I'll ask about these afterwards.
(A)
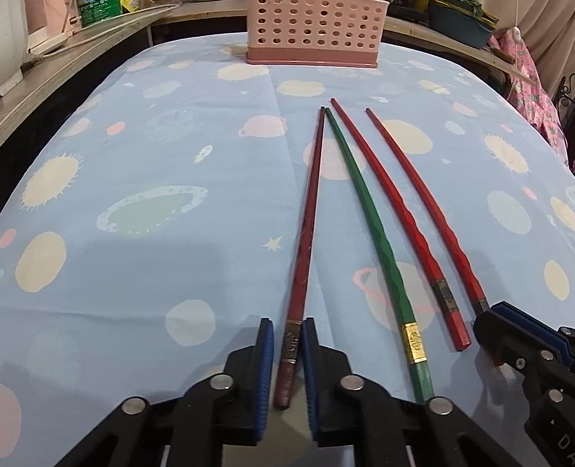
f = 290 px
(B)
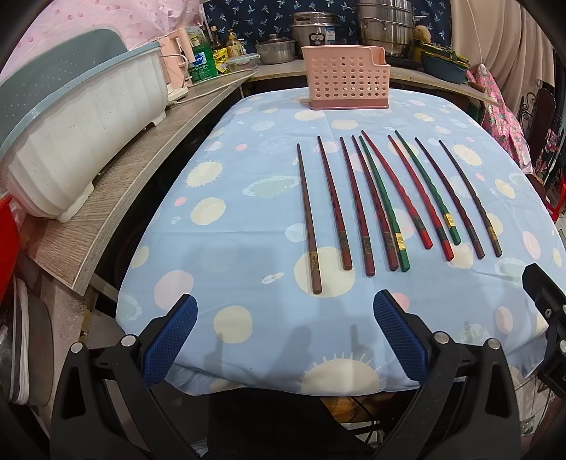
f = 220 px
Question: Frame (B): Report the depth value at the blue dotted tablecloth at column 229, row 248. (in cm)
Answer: 22.3

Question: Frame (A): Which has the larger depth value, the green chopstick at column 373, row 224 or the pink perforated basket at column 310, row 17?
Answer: pink perforated basket

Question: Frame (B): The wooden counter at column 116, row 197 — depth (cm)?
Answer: 21.6

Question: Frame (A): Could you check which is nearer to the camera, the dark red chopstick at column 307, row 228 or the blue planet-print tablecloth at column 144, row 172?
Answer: dark red chopstick

